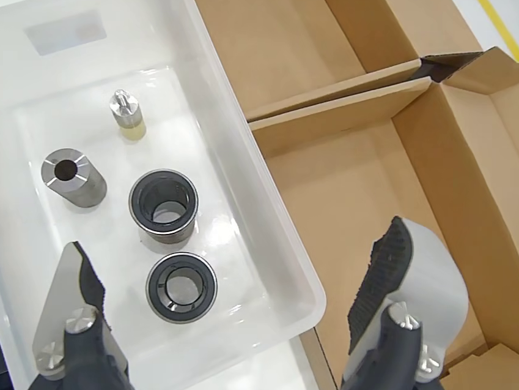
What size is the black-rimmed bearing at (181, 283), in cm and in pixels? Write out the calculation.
Actual size ≈ 5.1 cm
Opposite edges: (181, 252), (181, 322)
Apparent size = 322 - 252 = 70 px
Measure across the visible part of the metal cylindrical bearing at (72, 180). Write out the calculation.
Actual size ≈ 3.7 cm
Opposite edges: (63, 196), (87, 157)
Apparent size = sqrt((87 - 63)^2 + (196 - 157)^2) = 46 px
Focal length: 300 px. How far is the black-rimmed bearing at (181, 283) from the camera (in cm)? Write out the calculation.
Depth = focal length * actual size / apparent size = 300 * 5.1 / 70 = 21.9 cm
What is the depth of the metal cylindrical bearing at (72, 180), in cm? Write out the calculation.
Depth = focal length * actual size / apparent size = 300 * 3.7 / 46 = 24.1 cm
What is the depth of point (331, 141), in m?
0.33
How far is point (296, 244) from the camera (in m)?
0.20
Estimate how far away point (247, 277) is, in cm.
29.2
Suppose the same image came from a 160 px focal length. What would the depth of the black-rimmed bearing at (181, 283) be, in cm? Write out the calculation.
Depth = focal length * actual size / apparent size = 160 * 5.1 / 70 = 11.7 cm
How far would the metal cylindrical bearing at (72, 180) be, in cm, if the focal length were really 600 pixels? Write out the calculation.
Depth = focal length * actual size / apparent size = 600 * 3.7 / 46 = 48.3 cm
